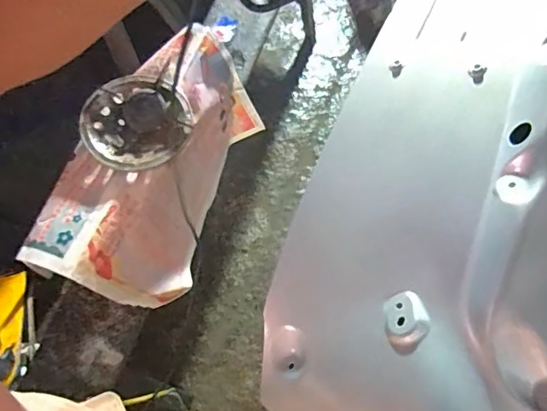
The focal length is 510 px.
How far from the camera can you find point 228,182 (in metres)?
1.62

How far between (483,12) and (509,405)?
0.52 metres

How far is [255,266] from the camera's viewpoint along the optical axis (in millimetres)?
1572

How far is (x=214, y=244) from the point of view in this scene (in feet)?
5.24

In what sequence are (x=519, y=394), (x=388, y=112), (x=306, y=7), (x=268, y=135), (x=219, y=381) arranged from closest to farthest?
(x=519, y=394) → (x=388, y=112) → (x=219, y=381) → (x=268, y=135) → (x=306, y=7)

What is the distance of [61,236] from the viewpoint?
0.90 m

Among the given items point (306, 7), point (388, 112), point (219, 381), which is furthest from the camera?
point (306, 7)

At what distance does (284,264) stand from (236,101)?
613 mm

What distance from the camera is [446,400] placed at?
543mm

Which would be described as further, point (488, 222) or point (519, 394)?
point (488, 222)

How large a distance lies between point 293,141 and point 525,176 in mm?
1189

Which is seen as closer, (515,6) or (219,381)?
(515,6)

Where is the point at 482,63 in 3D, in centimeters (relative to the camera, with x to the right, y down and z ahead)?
(28.1, -19.0, 68.7)

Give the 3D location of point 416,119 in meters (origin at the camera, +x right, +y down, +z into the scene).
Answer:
(0.195, -0.117, 0.701)

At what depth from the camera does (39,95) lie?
148.3 cm

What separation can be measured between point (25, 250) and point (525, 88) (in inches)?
32.70

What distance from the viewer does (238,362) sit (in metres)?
1.43

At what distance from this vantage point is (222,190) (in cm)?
162.6

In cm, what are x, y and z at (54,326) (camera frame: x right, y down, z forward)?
(-46.3, 25.4, 108.0)

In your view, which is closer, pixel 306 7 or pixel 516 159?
pixel 516 159

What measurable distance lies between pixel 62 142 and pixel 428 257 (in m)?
1.26

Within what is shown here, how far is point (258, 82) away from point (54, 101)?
0.68 metres

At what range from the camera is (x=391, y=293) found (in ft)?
1.99
